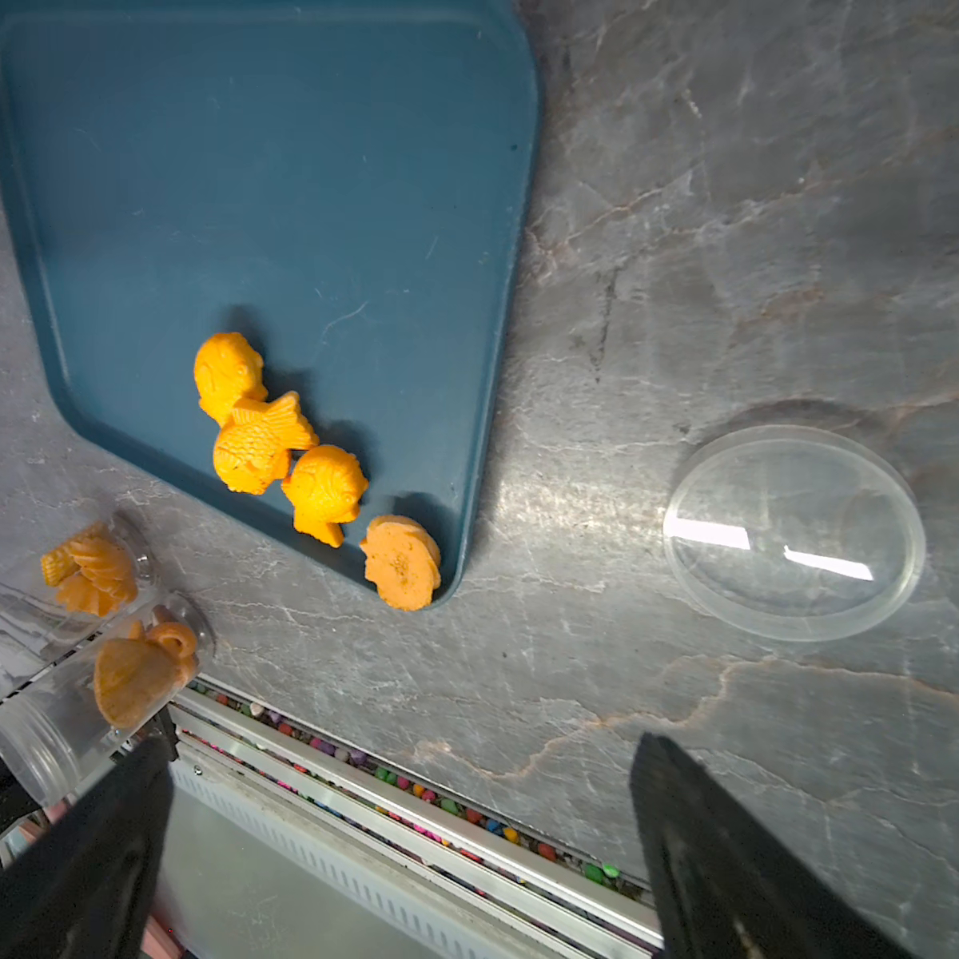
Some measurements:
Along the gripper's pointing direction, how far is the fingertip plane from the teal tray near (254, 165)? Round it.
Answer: 19 cm
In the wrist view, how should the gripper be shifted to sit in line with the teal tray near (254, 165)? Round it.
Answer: Left: 6 cm; up: 9 cm
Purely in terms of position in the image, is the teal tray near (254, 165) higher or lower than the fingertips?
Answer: Higher
